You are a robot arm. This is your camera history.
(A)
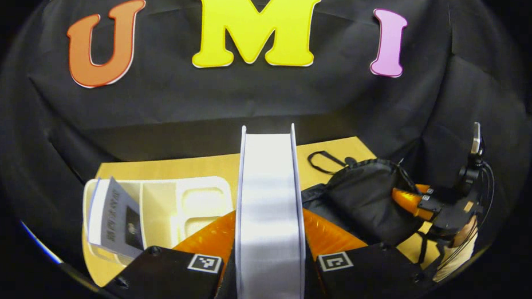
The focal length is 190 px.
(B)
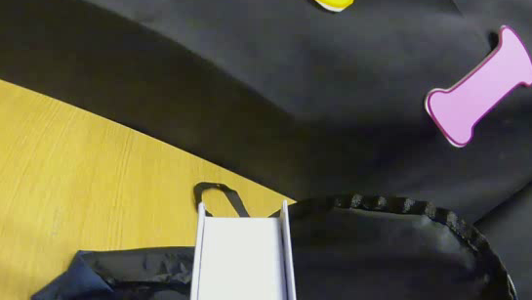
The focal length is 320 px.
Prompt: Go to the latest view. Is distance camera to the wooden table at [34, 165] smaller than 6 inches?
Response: No.

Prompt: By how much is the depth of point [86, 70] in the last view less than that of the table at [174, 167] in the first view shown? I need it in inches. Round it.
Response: 8 inches.

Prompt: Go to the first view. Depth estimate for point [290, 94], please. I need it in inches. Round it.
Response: Approximately 22 inches.

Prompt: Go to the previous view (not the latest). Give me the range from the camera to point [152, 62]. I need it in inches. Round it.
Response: Approximately 15 inches.

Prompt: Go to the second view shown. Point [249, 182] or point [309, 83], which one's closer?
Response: Point [309, 83].

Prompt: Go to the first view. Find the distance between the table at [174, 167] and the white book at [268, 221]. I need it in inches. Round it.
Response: Approximately 23 inches.

